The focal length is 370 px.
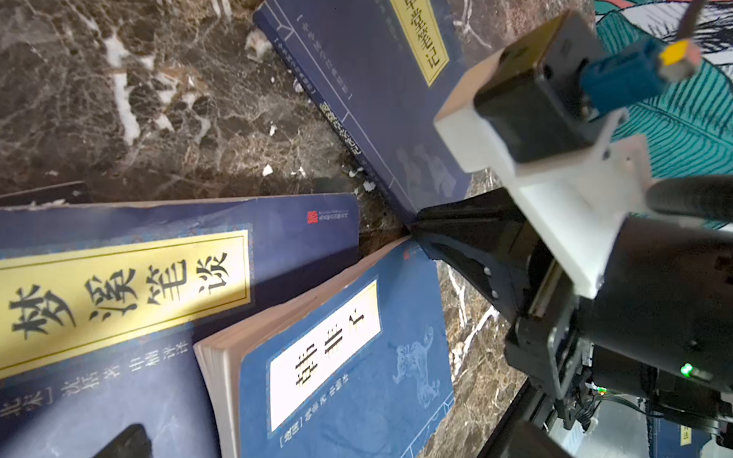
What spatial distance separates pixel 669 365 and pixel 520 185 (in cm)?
9.2

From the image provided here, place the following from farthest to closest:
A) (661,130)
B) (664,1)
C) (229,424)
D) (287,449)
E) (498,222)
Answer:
(661,130), (664,1), (498,222), (287,449), (229,424)

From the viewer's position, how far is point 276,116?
188mm

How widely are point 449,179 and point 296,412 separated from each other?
189mm

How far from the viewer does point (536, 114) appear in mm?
119

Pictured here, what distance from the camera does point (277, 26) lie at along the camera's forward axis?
0.584 feet

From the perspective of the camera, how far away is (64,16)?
123 mm

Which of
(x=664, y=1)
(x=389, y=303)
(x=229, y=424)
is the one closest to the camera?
(x=229, y=424)

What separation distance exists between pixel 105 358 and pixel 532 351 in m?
0.164

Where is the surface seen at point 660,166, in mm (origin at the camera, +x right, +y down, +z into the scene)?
(483, -97, 668)

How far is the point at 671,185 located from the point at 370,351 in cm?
15.0

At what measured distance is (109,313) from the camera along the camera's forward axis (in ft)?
0.361

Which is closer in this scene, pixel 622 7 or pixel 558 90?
pixel 558 90

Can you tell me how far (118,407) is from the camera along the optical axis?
0.368ft

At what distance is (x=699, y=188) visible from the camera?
0.407ft

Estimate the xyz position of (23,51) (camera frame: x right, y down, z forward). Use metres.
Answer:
(-0.118, -0.057, 0.114)

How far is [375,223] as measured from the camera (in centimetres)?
24.3

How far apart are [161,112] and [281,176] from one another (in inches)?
2.49

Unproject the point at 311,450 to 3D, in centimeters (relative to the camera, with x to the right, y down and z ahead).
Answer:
(-2.6, 9.7, 16.9)

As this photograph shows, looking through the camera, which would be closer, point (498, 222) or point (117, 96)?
point (117, 96)

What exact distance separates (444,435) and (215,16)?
308 millimetres

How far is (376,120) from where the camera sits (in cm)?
22.6

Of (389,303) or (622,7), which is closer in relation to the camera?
(389,303)
